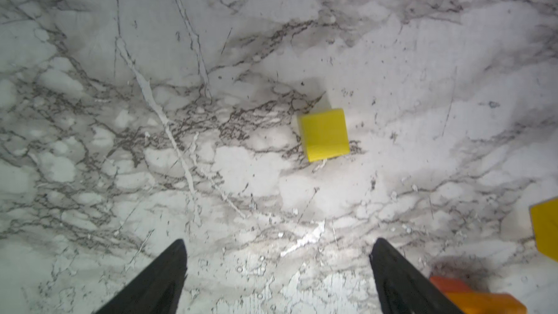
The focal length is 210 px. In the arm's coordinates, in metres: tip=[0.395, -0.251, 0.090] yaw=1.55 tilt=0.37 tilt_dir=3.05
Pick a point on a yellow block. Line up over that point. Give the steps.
Yellow block: pixel (325, 143)
Going straight down, the gripper lands at: (272, 185)
Offset right in the picture ≈ 0.037 m
Offset up in the picture ≈ 0.038 m
Picture right, in the arm's axes = (cos(yaw), sin(yaw)) = (cos(1.55), sin(1.55)) = (0.021, 1.000)
Picture up, in the arm's axes = (-sin(yaw), cos(yaw)) = (-1.000, 0.021)
Move = offset right × picture right + offset up × picture up = 0.037 × (0.021, 1.000) + 0.038 × (-1.000, 0.021) = (-0.037, 0.038) m
Target = tip + move = (0.395, -0.251) + (-0.037, 0.038) = (0.358, -0.213) m
Distance to move = √((-0.037)² + 0.038²) = 0.053 m
Lined up before moving (within 0.02 m)? 0.053 ≥ 0.02, so no
